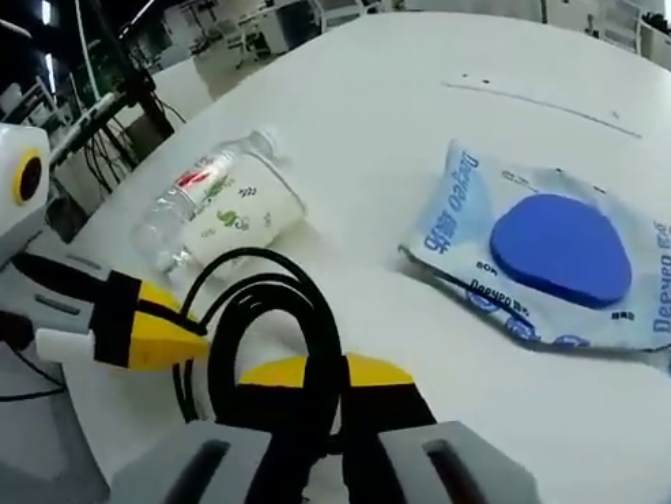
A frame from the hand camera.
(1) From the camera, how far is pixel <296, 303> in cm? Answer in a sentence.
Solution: That's 14.9cm.
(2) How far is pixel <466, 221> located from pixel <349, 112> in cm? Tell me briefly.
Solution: About 22.2cm apart.
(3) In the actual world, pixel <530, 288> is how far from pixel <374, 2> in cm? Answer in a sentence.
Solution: It's about 325.9cm.
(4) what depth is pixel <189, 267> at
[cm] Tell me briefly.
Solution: Maybe 23.7cm.
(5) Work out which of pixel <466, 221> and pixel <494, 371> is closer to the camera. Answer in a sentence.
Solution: That would be pixel <494, 371>.
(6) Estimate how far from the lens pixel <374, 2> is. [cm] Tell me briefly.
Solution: Approximately 210.9cm.
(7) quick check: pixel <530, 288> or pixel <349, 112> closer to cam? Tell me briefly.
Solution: Closer: pixel <530, 288>
